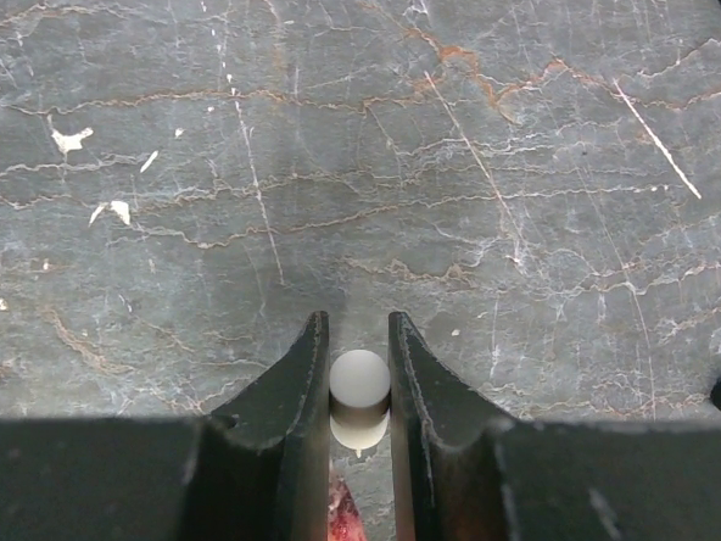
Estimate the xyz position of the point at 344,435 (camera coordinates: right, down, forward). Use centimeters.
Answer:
(-0.4, 4.1, 13.0)

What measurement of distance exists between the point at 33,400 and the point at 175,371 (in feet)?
0.131

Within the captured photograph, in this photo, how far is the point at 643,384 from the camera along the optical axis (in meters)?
0.226

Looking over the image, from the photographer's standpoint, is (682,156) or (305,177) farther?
(682,156)

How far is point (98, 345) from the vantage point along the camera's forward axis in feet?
0.526

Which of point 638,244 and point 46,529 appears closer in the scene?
point 46,529

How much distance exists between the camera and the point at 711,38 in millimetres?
239

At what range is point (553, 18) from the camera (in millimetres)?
211

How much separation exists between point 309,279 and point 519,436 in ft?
0.491

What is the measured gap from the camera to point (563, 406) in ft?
0.699

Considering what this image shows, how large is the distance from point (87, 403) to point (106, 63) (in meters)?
0.104

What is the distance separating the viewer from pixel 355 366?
12.3cm

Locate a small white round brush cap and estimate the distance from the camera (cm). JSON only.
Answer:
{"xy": [361, 385], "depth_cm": 12.0}

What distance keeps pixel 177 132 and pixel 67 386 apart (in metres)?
0.084

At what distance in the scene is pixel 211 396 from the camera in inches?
6.72

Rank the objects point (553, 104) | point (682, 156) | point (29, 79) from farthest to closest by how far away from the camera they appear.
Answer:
1. point (682, 156)
2. point (553, 104)
3. point (29, 79)

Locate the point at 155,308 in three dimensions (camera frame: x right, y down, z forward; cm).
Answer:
(-6.4, 1.2, 16.5)

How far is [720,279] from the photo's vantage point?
24.1 cm
